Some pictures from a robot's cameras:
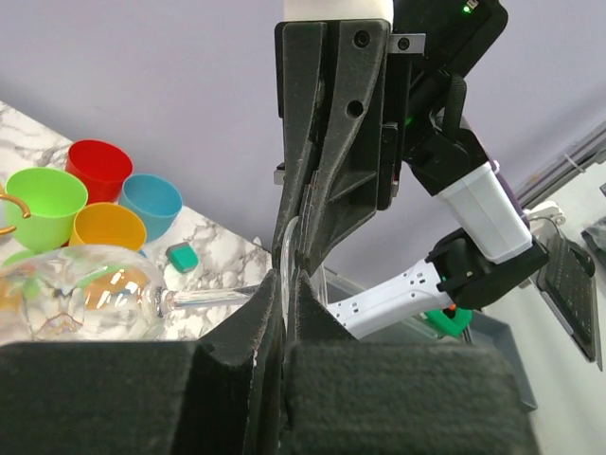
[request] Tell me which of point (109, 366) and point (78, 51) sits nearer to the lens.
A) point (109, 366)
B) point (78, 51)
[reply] A) point (109, 366)
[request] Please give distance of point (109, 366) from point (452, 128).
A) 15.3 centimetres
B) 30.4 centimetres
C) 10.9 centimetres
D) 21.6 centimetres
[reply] B) 30.4 centimetres
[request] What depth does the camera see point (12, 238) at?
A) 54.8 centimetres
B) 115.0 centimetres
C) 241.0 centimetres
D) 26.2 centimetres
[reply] A) 54.8 centimetres
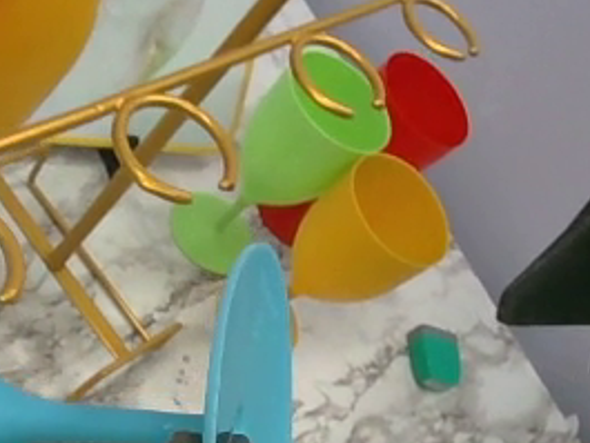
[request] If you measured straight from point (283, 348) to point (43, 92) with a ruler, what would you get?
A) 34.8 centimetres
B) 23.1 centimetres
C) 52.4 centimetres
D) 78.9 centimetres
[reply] B) 23.1 centimetres
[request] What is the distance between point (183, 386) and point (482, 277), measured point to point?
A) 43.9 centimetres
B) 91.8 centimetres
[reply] A) 43.9 centimetres
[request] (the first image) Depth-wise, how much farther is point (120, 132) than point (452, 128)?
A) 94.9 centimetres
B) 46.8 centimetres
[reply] B) 46.8 centimetres
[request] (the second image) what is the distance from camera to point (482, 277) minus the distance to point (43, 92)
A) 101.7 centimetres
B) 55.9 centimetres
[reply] B) 55.9 centimetres
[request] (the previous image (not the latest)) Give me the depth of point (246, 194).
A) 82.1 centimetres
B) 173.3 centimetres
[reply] A) 82.1 centimetres
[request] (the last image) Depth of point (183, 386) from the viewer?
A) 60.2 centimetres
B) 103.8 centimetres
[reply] A) 60.2 centimetres
